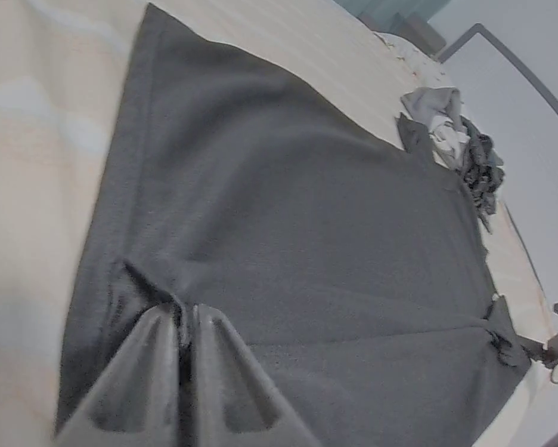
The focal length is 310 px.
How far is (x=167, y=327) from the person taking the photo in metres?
0.080

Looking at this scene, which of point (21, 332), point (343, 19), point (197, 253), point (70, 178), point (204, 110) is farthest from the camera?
point (343, 19)

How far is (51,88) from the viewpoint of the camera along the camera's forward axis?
9.5cm

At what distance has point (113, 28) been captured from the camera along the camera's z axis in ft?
0.449

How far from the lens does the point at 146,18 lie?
6.08 inches

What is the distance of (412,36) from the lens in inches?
64.14

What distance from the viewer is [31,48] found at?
0.297 ft

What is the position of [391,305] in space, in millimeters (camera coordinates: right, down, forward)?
(73, 53, 204)

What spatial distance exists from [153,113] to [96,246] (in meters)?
0.072

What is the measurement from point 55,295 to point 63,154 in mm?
52

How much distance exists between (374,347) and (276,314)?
2.81 inches

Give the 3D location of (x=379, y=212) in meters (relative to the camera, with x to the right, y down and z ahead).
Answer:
(0.079, -0.007, 0.251)

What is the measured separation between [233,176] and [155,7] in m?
0.135

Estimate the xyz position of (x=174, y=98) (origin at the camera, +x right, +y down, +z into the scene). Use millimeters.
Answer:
(-51, -63, 142)

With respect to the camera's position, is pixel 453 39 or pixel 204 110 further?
pixel 453 39

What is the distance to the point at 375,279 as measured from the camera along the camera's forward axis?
0.674ft

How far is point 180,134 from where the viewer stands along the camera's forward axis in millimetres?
136

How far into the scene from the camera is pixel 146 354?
0.229ft

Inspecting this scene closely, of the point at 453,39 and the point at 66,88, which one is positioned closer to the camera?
the point at 66,88

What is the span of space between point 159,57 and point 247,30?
6.29 inches

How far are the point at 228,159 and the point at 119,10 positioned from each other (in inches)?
4.92

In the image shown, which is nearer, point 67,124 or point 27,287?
point 27,287

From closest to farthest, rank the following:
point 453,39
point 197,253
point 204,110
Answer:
1. point 197,253
2. point 204,110
3. point 453,39
